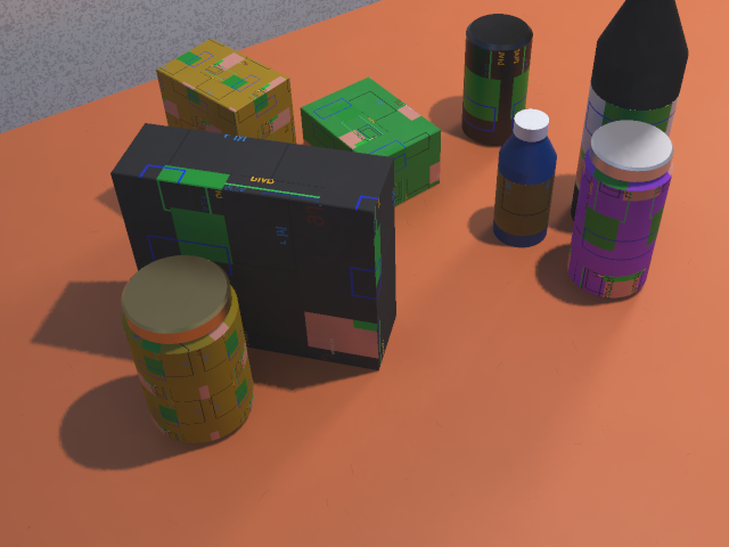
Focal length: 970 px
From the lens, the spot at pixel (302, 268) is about 0.748 metres away.
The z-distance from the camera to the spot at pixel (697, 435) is 0.757 metres.
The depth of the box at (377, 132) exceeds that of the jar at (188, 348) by 0.246 metres.
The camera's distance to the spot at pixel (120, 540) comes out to 0.712 metres.
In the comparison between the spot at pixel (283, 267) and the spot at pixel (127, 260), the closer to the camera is the spot at pixel (283, 267).
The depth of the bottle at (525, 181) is 0.855 metres.
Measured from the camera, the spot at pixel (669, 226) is 0.926 metres away.
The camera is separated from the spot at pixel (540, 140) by 0.841 metres.
